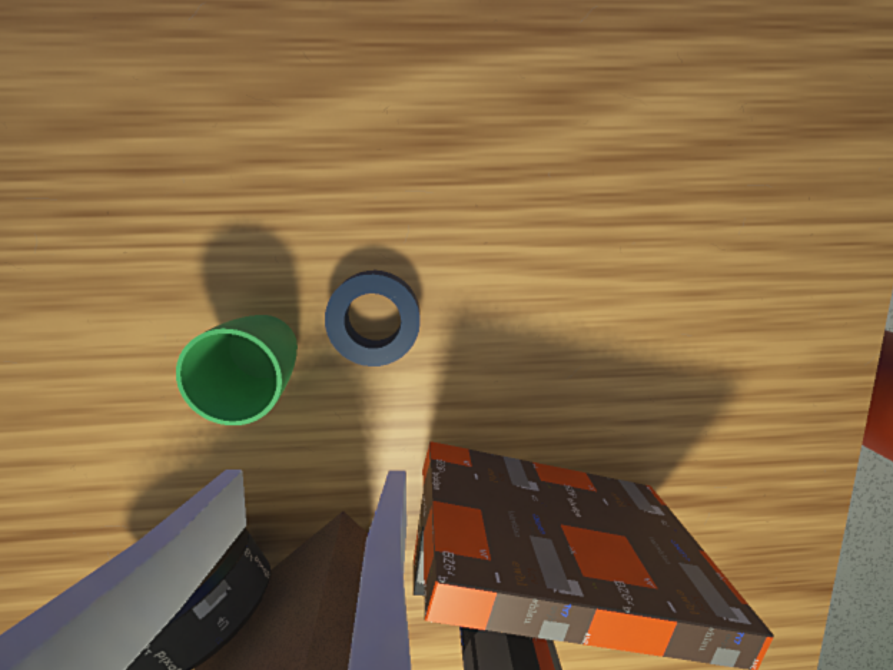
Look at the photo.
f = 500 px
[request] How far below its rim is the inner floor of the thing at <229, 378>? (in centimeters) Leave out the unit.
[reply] 5
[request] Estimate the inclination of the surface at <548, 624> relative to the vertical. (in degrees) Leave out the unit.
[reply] 90
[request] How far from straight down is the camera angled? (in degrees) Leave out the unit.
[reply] 15
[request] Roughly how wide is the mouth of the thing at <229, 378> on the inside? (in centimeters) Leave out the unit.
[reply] 5
